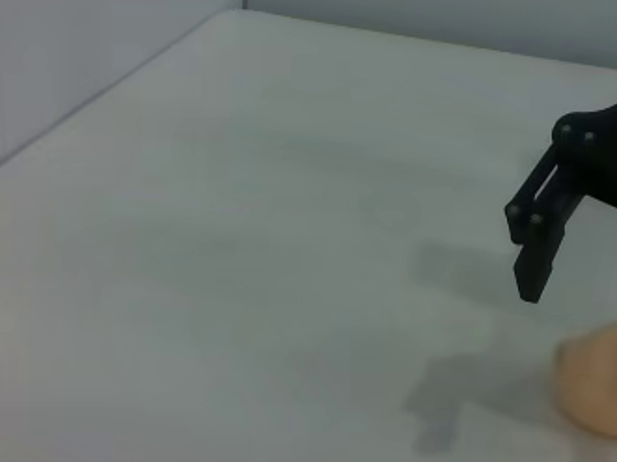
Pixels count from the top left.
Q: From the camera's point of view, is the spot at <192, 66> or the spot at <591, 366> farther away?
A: the spot at <192, 66>
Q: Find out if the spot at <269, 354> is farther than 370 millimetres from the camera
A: yes
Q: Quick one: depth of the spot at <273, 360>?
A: 535 millimetres
